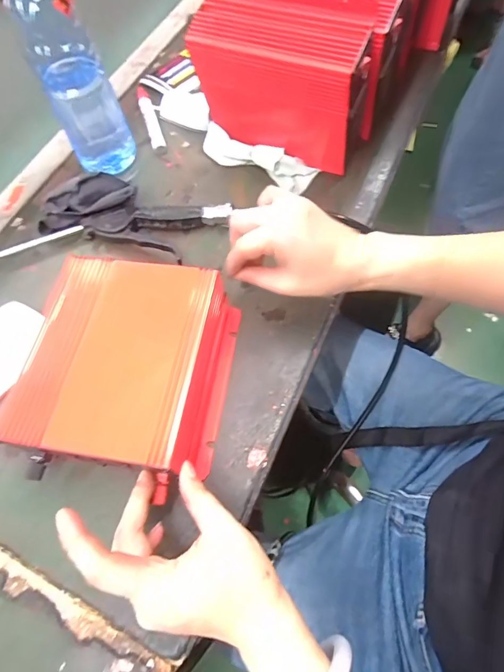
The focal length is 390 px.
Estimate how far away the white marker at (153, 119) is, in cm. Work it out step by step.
Opposite edges: (139, 85), (161, 153)
Real size parallel to the image plane: about 9.8 cm
Apparent size = sqrt((161 - 139)^2 + (153 - 85)^2) = 71 px
Depth = focal length * real size / apparent size = 390 * 9.8 / 71 = 53.8 cm
